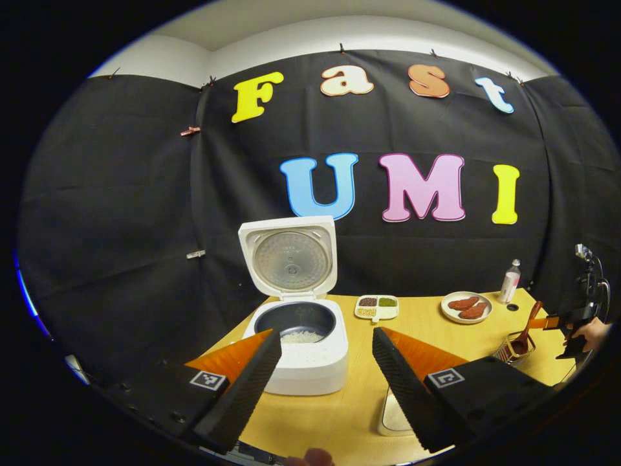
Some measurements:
**Question:** Report the depth value at the open rice cooker at <301, 323>.
A) 557 millimeters
B) 876 millimeters
**Answer:** A)

**Question:** Judging by depth only, is the point at <278, 258> nearer to the viewer than the point at <395, 294>?
A) No
B) Yes
**Answer:** B)

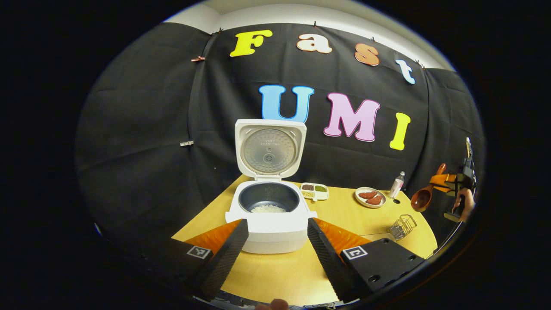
**Question:** Report the depth value at the white rice cooker at <270, 221>.
A) 288 millimeters
B) 544 millimeters
**Answer:** A)

**Question:** Judging by depth only, is the point at <279, 236> nearer to the viewer than the point at <249, 72>?
A) Yes
B) No
**Answer:** A)

